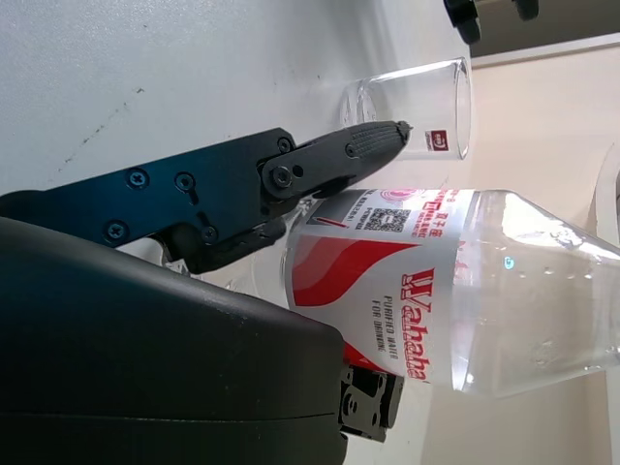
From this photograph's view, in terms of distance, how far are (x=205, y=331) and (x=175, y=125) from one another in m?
0.117

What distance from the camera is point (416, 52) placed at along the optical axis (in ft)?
1.459

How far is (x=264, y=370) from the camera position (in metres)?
0.070

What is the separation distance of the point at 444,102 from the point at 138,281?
26.2cm

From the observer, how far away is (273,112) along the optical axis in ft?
0.704

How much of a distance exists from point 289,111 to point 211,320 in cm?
18.6

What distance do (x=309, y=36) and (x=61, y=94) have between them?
0.553 ft

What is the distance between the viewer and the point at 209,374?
0.062 m

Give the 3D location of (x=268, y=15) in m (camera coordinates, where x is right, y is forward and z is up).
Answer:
(-0.027, 0.205, 0.119)

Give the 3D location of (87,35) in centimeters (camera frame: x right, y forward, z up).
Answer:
(-7.4, 12.1, 6.4)

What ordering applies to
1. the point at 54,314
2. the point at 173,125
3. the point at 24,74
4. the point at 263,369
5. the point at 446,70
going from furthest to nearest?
1. the point at 446,70
2. the point at 173,125
3. the point at 24,74
4. the point at 263,369
5. the point at 54,314

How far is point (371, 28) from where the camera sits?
0.327 m

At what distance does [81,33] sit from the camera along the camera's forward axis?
0.392 feet

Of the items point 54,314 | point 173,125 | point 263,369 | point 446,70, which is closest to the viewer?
point 54,314

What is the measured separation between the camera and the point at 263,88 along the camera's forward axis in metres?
0.205

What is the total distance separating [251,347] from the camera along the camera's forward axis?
0.067 meters

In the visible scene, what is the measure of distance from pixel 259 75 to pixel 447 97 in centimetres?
13.9

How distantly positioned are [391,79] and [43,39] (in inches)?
8.97

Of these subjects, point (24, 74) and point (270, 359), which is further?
point (24, 74)

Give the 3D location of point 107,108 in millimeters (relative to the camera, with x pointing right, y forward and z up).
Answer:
(-72, 128, 43)

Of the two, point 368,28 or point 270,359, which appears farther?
point 368,28

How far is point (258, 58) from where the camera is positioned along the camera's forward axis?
0.199 metres

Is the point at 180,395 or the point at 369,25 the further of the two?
the point at 369,25
